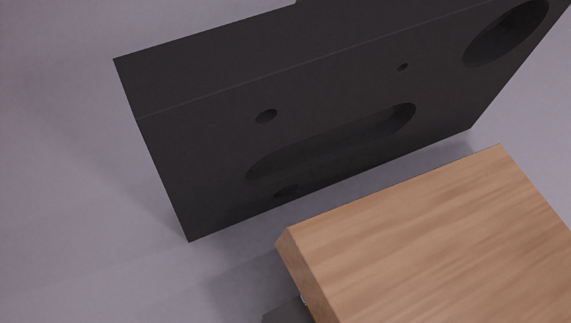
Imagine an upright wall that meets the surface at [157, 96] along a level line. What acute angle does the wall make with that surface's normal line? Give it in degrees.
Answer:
0°.
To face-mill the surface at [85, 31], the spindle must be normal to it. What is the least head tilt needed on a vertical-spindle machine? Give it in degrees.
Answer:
0°.
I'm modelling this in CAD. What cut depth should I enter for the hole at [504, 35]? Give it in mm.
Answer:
17 mm.
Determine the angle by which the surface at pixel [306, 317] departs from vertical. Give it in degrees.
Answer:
90°.
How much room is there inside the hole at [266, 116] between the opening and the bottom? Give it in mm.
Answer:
5 mm.
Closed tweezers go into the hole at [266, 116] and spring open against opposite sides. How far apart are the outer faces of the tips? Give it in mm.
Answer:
10 mm.
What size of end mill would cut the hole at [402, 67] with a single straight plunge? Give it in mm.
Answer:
6 mm.
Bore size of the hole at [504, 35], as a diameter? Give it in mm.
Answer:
47 mm.
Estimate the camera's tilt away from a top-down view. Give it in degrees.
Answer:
26°.
